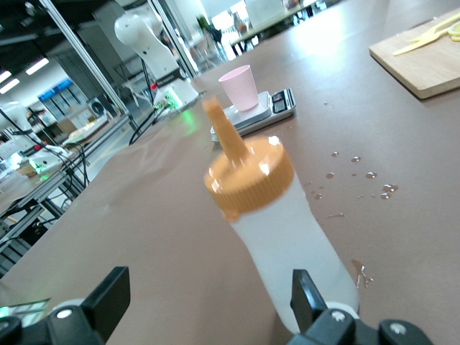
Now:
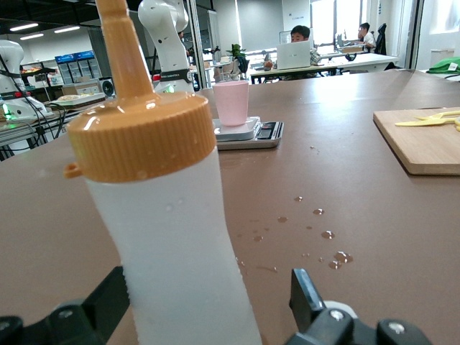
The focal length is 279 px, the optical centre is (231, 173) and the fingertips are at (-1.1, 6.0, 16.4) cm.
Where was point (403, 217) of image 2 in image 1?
[427, 140]
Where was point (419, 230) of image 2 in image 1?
[443, 146]
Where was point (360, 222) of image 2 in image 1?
[393, 156]
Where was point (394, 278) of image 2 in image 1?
[434, 190]
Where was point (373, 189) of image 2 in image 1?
[394, 124]
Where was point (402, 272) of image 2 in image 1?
[439, 183]
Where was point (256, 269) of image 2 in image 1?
[328, 219]
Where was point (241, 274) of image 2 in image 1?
[320, 228]
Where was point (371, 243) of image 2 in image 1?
[407, 170]
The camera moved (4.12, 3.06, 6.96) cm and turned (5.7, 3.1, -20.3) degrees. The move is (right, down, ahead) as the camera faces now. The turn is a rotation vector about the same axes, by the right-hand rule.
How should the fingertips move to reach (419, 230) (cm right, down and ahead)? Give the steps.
In image 1: (443, 146)
Lens distortion: small
With the camera's turn undone = (443, 146) rotated by (-5.7, -3.1, 20.3) degrees = (414, 244)
Parallax in y = 244 - 230 = 14 px
Pixels from centre = 244 - 173 = 71 px
Depth = (focal length · move down - pixels from centre · move ahead) / parallax = (279 · 3.06 - 71 · 6.96) / 14 = (853.74 - 494.16) / 14 = 359.58 / 14 = 25.7 cm
Right of the camera ≈ 17.5 cm
Down from the camera ≈ 5.3 cm
Offset = (right, down, depth) - fingertips = (17.5, 5.3, 25.7) - (-1.1, 6.0, 16.4) = (18.6, -0.7, 9.3) cm
Would closing now pinch that exact spot? no
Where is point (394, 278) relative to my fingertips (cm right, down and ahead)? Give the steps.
In image 1: (434, 190)
Lens distortion: small
With the camera's turn undone = (434, 190) rotated by (-5.7, -3.1, 20.3) degrees = (394, 283)
Parallax in y = 283 - 278 = 5 px, too small to triangulate
Estimated depth ≈ 21.4 cm
Right of the camera ≈ 12.7 cm
Down from the camera ≈ 8.1 cm
Offset = (right, down, depth) - fingertips = (12.7, 8.1, 21.4) - (-1.1, 6.0, 16.4) = (13.8, 2.1, 5.0) cm
Would closing now pinch that exact spot? no
